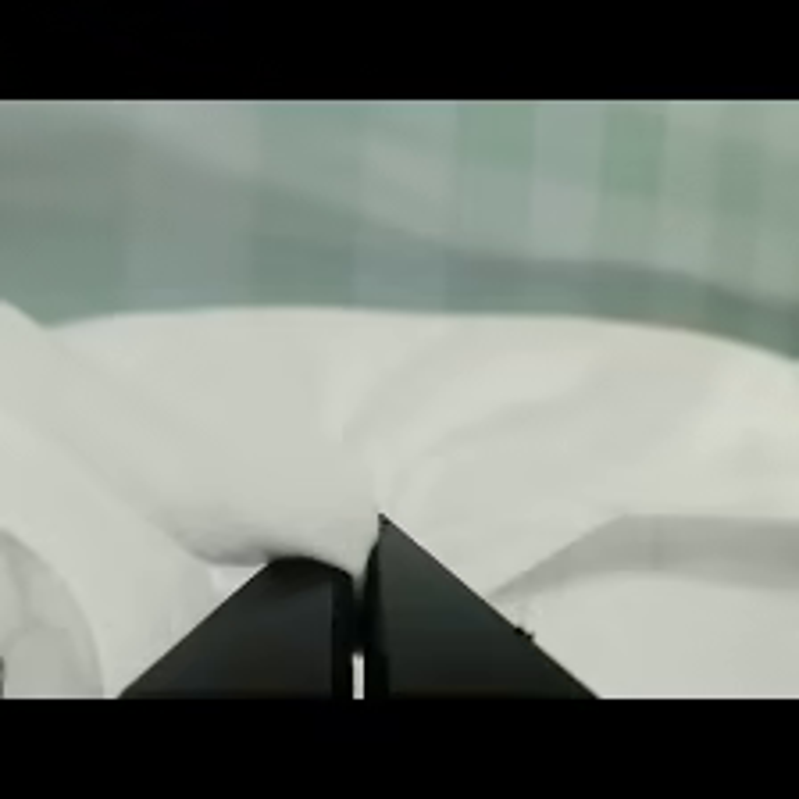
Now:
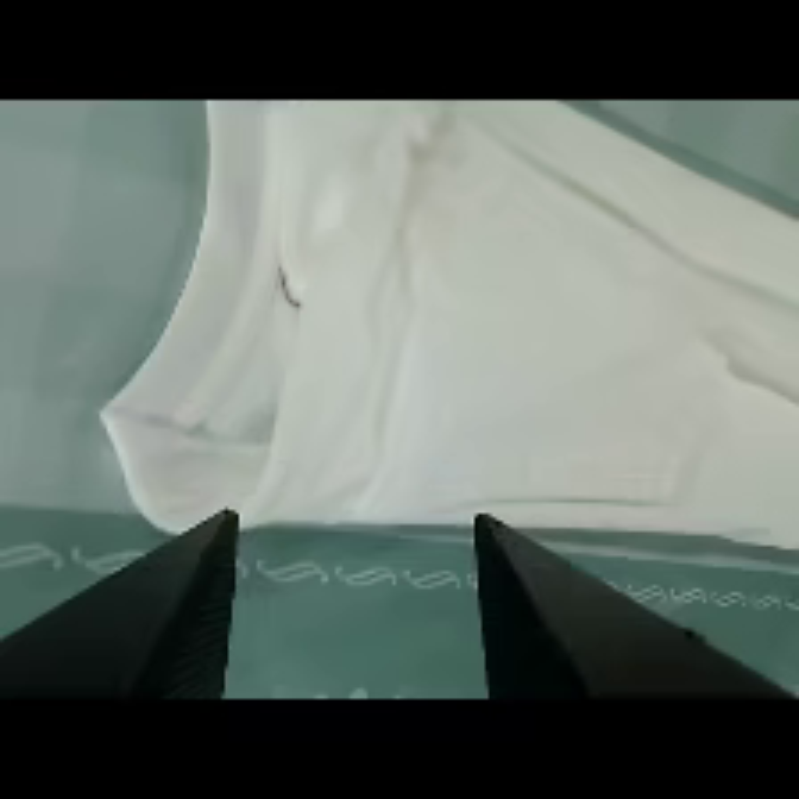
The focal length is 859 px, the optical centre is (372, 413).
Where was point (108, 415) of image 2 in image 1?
out of view
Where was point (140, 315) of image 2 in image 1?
out of view
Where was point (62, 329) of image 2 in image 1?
out of view
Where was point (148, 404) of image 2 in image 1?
out of view
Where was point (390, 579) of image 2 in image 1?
out of view
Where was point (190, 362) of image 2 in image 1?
out of view
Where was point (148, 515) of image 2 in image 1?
out of view
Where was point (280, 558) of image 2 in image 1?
out of view
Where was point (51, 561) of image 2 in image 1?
out of view
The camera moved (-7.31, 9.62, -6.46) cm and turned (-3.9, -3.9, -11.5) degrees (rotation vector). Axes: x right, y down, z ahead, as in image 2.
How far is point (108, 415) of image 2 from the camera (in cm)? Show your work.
Same point in image 1: out of view, so can't triangulate
Estimated depth ≈ 29.0 cm
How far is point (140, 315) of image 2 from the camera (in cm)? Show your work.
Same point in image 1: out of view, so can't triangulate
Estimated depth ≈ 28.7 cm
